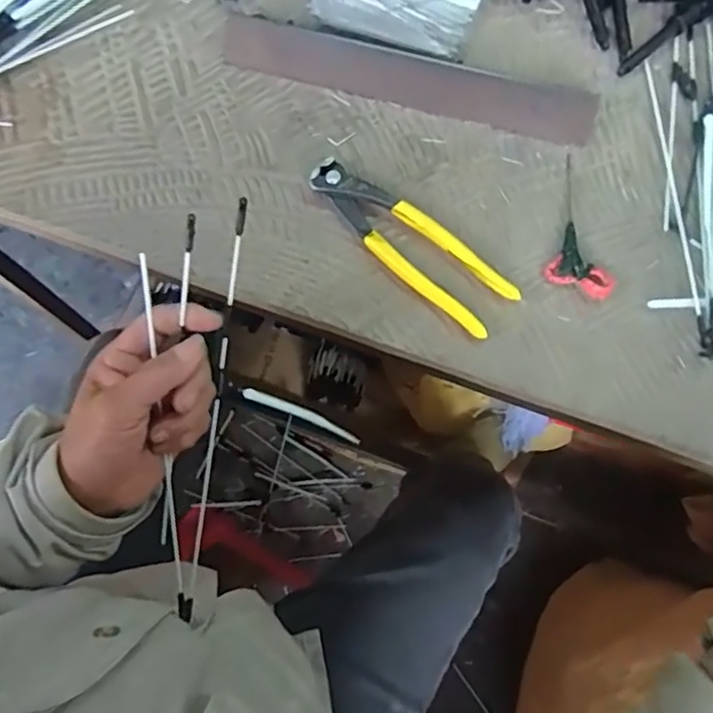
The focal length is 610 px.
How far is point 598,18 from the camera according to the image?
0.487m

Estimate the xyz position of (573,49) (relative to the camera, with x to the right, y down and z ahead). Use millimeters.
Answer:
(176, -248, 491)

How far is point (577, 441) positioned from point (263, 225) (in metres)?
0.899

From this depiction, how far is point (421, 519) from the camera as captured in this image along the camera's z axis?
0.555 m

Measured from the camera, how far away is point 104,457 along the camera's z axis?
1.048 ft

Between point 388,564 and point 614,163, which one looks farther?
point 388,564

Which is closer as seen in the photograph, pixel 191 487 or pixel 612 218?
pixel 612 218

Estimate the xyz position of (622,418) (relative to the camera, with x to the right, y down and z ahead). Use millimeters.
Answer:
(174, 40, 399)

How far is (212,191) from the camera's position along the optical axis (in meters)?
0.439

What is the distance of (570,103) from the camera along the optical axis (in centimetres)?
44.8

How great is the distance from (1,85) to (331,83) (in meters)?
0.249

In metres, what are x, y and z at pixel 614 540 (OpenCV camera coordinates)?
(0.470, 0.336, 1.109)

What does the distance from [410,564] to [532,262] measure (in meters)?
0.284

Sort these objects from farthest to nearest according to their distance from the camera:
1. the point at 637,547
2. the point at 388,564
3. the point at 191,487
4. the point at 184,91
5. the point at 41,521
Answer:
the point at 191,487 > the point at 637,547 > the point at 388,564 > the point at 184,91 > the point at 41,521

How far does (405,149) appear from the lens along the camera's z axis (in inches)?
17.80

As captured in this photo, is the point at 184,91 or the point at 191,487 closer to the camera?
the point at 184,91

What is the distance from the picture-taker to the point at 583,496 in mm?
1146

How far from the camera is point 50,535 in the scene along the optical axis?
32.3 centimetres

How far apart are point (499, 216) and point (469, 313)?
88 millimetres

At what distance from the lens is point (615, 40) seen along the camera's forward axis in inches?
19.42

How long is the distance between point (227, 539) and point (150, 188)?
0.713 m

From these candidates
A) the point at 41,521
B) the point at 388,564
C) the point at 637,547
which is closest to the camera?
the point at 41,521

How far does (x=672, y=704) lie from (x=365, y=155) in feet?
1.266
